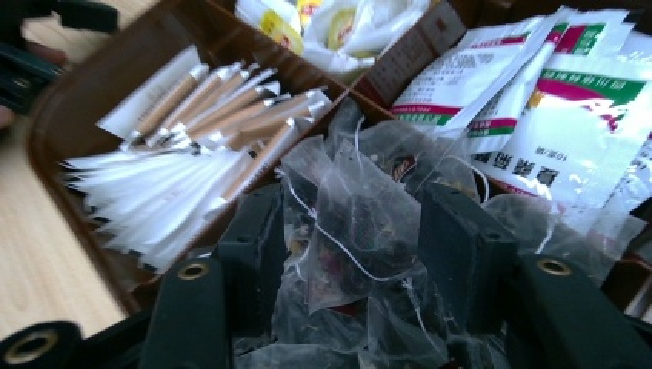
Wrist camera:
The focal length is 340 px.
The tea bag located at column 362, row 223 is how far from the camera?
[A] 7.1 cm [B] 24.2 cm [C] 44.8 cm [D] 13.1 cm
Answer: D
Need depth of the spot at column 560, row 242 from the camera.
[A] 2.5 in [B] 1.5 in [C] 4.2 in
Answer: C
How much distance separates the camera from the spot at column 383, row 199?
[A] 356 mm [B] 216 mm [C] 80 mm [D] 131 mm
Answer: D
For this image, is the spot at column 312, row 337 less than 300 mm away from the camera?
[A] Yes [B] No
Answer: A
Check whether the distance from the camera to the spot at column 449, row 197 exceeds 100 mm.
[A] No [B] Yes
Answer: A
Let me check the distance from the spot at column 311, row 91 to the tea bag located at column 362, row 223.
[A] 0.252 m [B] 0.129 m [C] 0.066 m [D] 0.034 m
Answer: C
